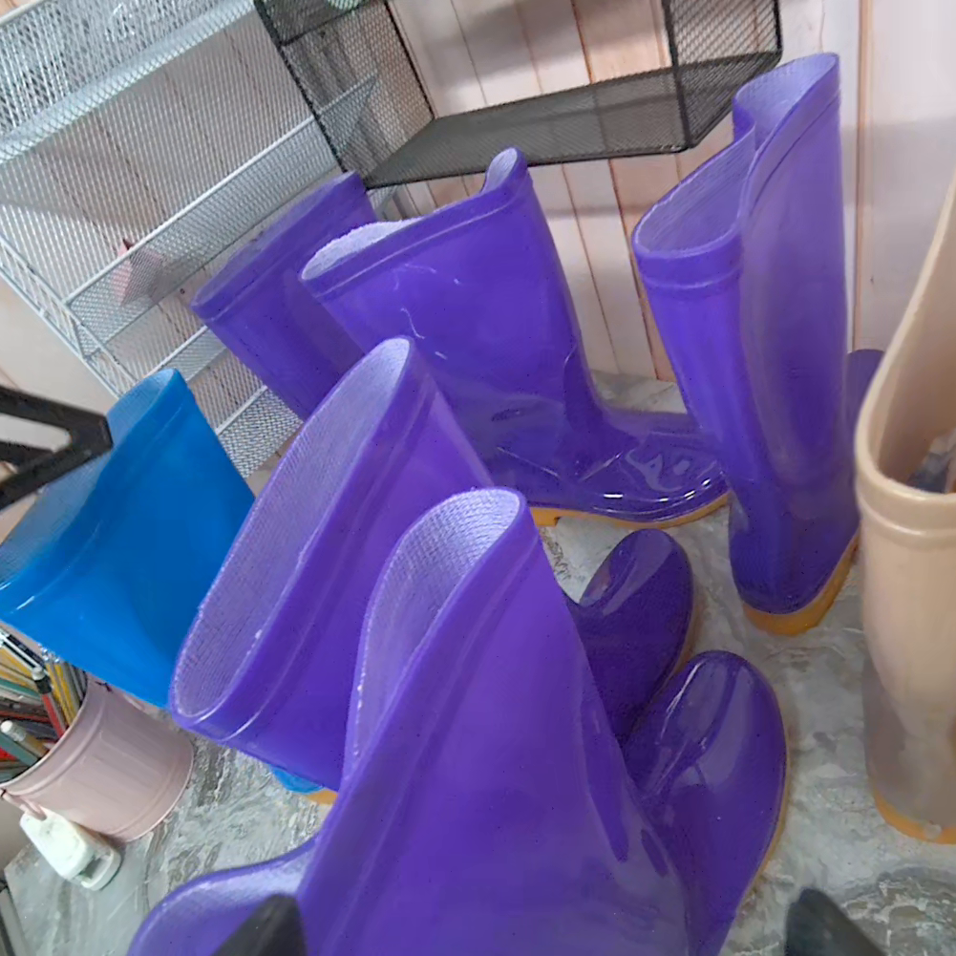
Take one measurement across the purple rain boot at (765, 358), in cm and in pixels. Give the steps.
Actual size ≈ 27.4 cm
Edge pixels: (733, 138), (806, 630)
Apparent size = √((806 - 733)² + (630 - 138)²) = 497 px
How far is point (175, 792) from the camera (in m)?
0.56
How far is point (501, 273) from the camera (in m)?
0.41
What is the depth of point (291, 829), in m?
0.49
